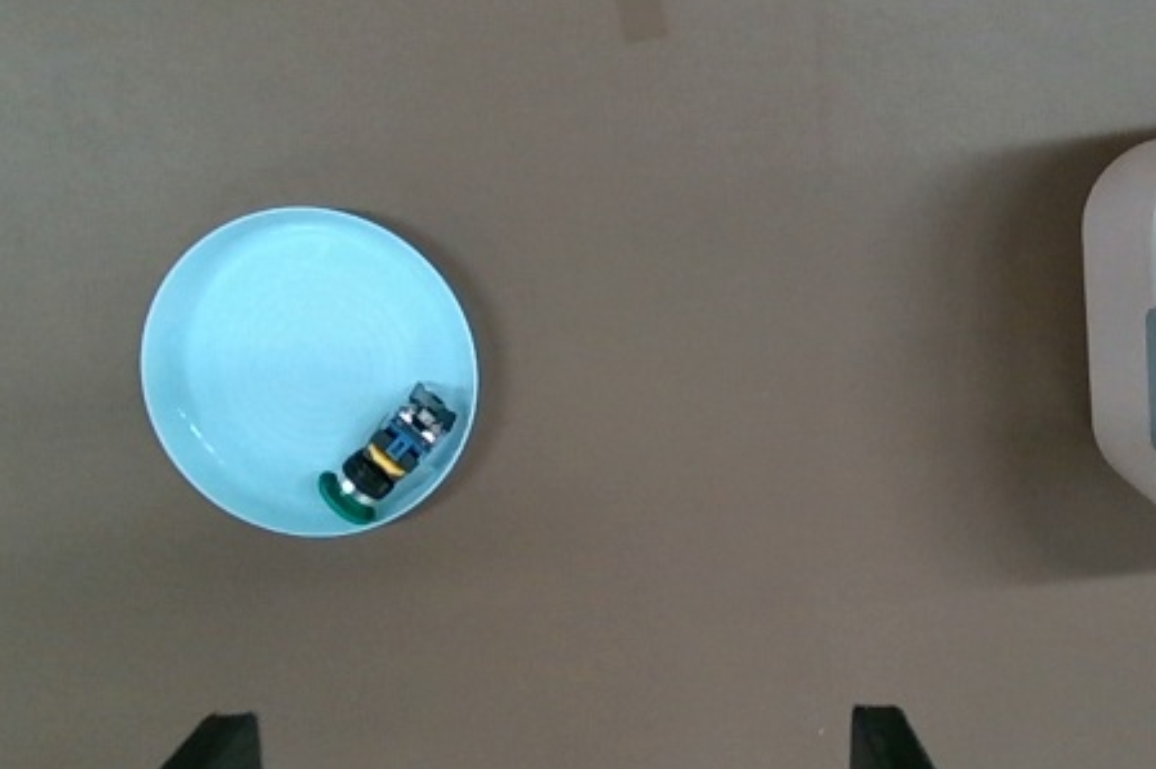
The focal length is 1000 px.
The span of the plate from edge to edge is 18.6 centimetres.
